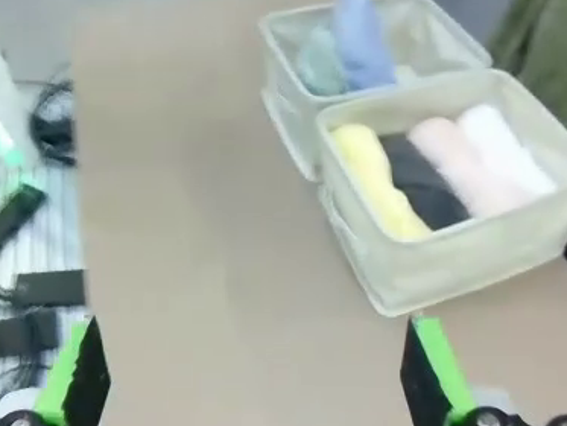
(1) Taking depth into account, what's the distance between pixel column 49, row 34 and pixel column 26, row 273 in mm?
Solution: Approx. 2283 mm
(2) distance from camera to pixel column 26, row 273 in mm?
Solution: Approx. 837 mm
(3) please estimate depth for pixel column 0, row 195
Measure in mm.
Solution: Approx. 933 mm
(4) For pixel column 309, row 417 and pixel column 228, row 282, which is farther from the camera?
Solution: Pixel column 228, row 282
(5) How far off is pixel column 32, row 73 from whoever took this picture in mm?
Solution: Approx. 2451 mm
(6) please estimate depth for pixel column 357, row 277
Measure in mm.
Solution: Approx. 648 mm
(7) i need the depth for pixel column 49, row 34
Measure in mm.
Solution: Approx. 2677 mm
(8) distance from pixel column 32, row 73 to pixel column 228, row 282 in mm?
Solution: Approx. 2271 mm
